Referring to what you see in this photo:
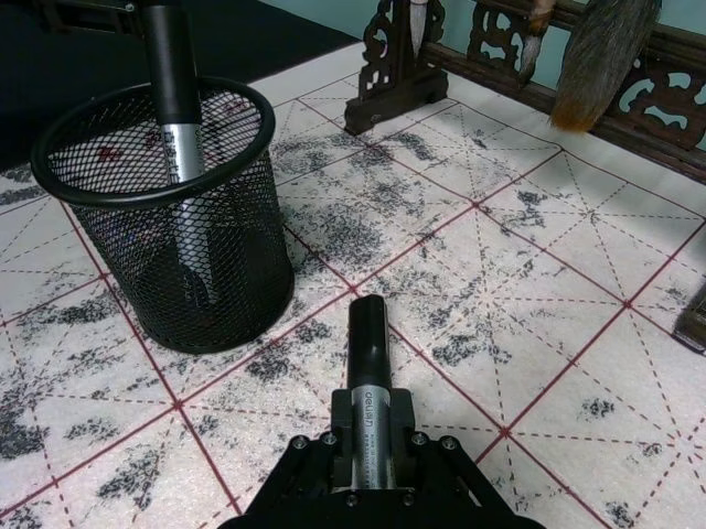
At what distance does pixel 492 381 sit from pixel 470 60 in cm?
20.8

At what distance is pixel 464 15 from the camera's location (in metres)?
0.380

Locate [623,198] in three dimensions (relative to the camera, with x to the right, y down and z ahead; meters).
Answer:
(0.177, -0.043, 0.279)

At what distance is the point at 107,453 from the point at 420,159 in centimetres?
25.5

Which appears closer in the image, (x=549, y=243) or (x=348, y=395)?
(x=348, y=395)

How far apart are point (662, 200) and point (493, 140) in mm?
118

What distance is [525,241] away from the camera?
0.254m

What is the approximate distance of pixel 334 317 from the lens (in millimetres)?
222

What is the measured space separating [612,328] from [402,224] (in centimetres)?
12.5

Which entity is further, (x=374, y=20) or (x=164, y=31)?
(x=374, y=20)

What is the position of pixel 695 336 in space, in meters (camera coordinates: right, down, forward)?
(0.161, 0.034, 0.201)

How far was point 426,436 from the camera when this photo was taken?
14.3cm

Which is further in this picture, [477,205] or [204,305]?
[477,205]

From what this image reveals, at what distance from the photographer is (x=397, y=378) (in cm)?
19.9

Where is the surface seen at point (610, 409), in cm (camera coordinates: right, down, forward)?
(11.2, 6.3, 18.6)

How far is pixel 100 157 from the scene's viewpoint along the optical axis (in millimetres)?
195

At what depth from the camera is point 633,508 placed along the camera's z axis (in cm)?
16.0

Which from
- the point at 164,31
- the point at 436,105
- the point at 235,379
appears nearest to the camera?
the point at 164,31

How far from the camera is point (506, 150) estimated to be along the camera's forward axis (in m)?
0.319

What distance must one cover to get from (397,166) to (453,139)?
5.8 cm

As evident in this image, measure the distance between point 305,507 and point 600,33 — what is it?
0.218 meters

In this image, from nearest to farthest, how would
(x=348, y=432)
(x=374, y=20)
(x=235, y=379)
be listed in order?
(x=348, y=432), (x=235, y=379), (x=374, y=20)

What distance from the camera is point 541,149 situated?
319 millimetres
